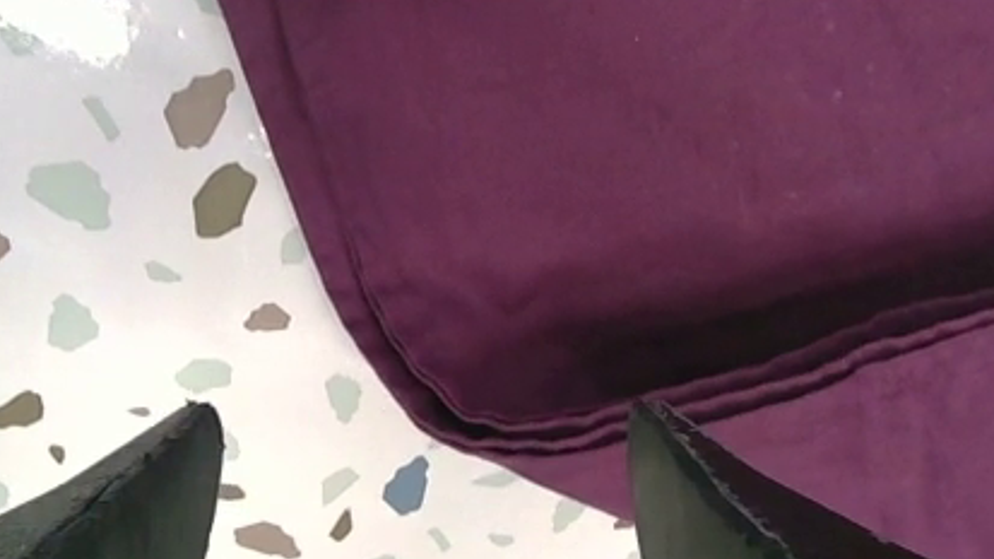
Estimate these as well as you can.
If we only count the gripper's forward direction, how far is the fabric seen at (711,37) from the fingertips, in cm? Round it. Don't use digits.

Eleven centimetres.

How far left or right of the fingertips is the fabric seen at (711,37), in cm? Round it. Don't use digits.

Six centimetres right.

